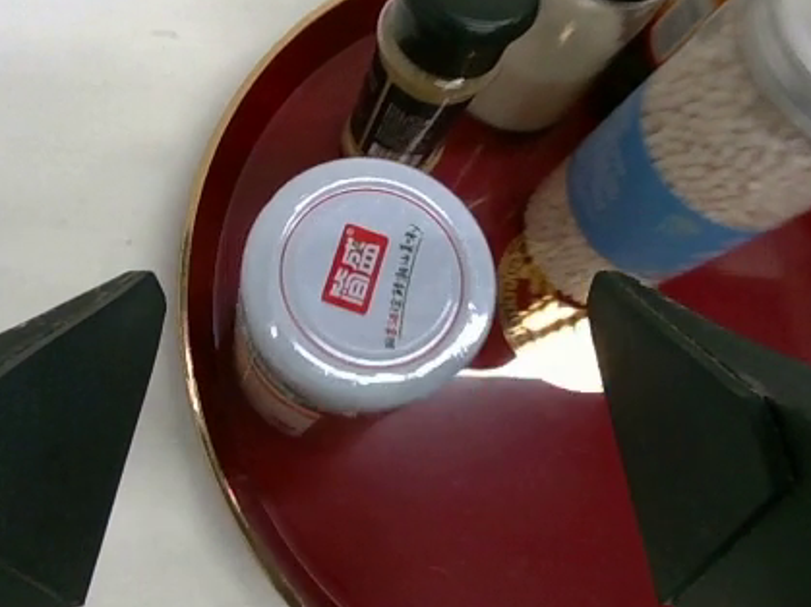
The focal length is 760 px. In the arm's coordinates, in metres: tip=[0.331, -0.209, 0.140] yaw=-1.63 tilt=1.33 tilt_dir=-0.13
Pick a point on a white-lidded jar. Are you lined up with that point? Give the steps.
White-lidded jar: pixel (368, 277)
Going straight down, the gripper lands at: (343, 326)
Offset right in the picture ≈ 0.005 m
Offset up in the picture ≈ 0.012 m
Picture right, in the arm's axes = (cos(yaw), sin(yaw)) = (cos(-1.63), sin(-1.63)) = (-0.059, -0.998)
Picture up, in the arm's axes = (-sin(yaw), cos(yaw)) = (0.998, -0.059)
Move = offset right × picture right + offset up × picture up = 0.005 × (-0.059, -0.998) + 0.012 × (0.998, -0.059) = (0.012, -0.006) m
Goal = tip + move = (0.331, -0.209) + (0.012, -0.006) = (0.343, -0.215) m
Length of the move = √(0.012² + (-0.006)²) = 0.013 m
Lined up (within 0.02 m)? 0.013 < 0.02, so yes
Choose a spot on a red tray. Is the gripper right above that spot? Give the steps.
Red tray: pixel (459, 524)
Going straight down, the gripper lands at: (343, 326)
Offset right in the picture ≈ 0.061 m
Offset up in the picture ≈ -0.037 m
Picture right, in the arm's axes = (cos(yaw), sin(yaw)) = (cos(-1.63), sin(-1.63)) = (-0.059, -0.998)
Picture up, in the arm's axes = (-sin(yaw), cos(yaw)) = (0.998, -0.059)
Move = offset right × picture right + offset up × picture up = 0.061 × (-0.059, -0.998) + (-0.037) × (0.998, -0.059) = (-0.041, -0.059) m
Goal = tip + move = (0.331, -0.209) + (-0.041, -0.059) = (0.290, -0.268) m
Length of the move = √((-0.041)² + (-0.059)²) = 0.072 m
Lined up (within 0.02 m)? 0.072 ≥ 0.02, so no
